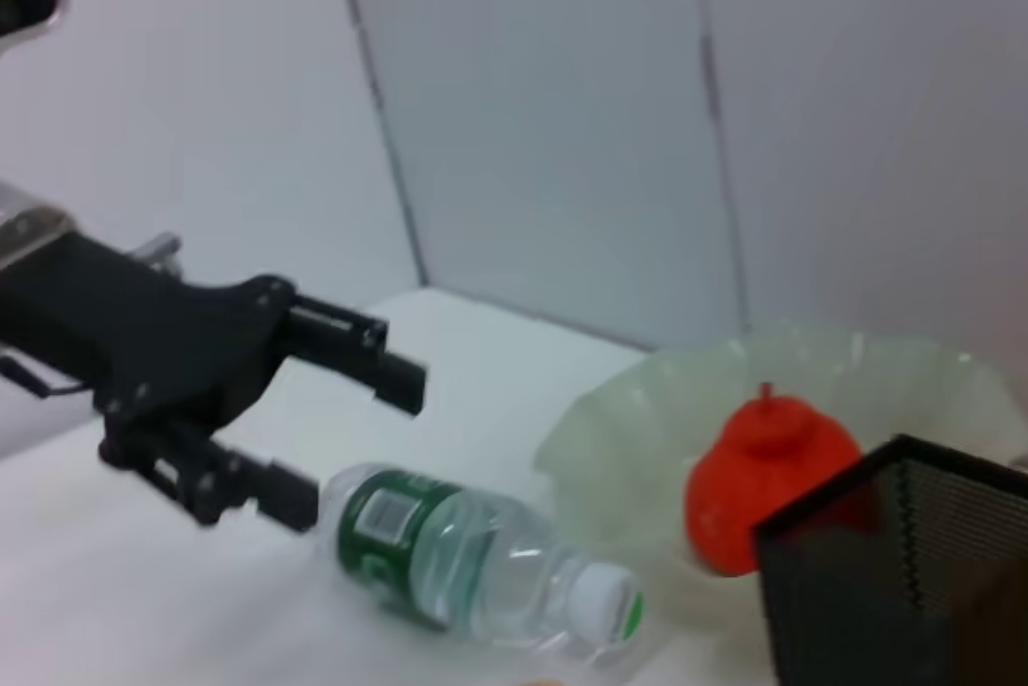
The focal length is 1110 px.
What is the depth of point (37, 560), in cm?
66.9
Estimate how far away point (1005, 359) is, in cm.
53.6
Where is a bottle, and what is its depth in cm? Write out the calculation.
Position in the image: (471, 561)
Endpoints: (462, 636), (498, 493)
Apparent size = √((498 − 462)² + (636 − 493)²) = 147 px
Physical size ≈ 6.4 cm
Distance = focal length × physical size / apparent size = 1110 × 6.4 / 147 = 48.3 cm
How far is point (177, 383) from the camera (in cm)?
38.8
